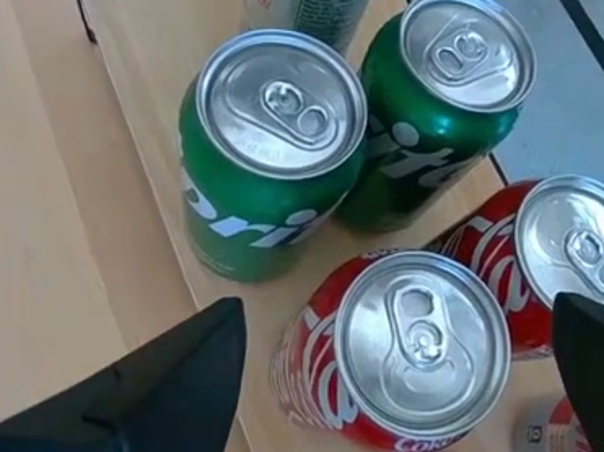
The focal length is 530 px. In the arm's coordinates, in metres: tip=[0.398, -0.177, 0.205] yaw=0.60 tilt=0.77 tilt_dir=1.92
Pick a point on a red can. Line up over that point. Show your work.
Red can: pixel (399, 352)
Going straight down, the gripper lands at: (342, 359)
Offset right in the picture ~ 0.017 m
Offset up in the picture ~ 0.003 m
Picture right, in the arm's axes = (cos(yaw), sin(yaw)) = (cos(0.60), sin(0.60)) = (0.825, 0.565)
Picture up, in the arm's axes = (-sin(yaw), cos(yaw)) = (-0.565, 0.825)
Move = offset right * picture right + offset up * picture up = 0.017 * (0.825, 0.565) + 0.003 * (-0.565, 0.825) = (0.012, 0.012) m
Target = tip + move = (0.398, -0.177) + (0.012, 0.012) = (0.410, -0.165) m
Length of the move = sqrt(0.012**2 + 0.012**2) = 0.017 m
Lined up before the move (within 0.02 m)? 0.017 < 0.02, so yes
